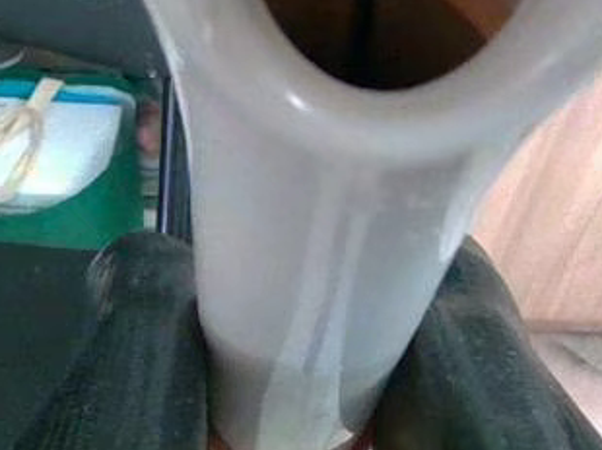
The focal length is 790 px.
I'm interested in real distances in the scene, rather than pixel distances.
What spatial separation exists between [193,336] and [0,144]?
2.759ft

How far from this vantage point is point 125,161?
875 mm

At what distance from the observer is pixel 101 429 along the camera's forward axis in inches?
2.44

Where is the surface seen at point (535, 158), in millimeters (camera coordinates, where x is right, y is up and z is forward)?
(224, 64, 789)

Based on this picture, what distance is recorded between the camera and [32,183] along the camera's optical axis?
814mm

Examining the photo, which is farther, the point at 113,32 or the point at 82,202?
the point at 82,202

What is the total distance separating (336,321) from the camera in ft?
0.216

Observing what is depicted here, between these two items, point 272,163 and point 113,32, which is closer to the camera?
point 272,163

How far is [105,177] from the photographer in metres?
0.816

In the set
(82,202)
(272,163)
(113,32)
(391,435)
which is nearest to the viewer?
(272,163)

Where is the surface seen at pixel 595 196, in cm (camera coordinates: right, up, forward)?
(29.6, 2.8, 83.4)

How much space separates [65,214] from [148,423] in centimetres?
75.8

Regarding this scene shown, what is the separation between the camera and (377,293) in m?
0.064

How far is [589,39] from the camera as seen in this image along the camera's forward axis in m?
0.059

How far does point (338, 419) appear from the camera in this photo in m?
0.080

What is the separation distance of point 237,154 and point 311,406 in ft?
0.102

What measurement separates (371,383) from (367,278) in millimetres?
18

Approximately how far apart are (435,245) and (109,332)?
3.1cm

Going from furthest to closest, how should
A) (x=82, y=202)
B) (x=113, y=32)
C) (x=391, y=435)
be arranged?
1. (x=82, y=202)
2. (x=113, y=32)
3. (x=391, y=435)

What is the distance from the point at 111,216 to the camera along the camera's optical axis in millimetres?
846

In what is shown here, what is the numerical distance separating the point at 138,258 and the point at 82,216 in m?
0.750

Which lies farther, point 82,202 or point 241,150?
point 82,202

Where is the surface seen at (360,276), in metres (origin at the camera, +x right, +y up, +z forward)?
(0.004, -0.004, 0.062)
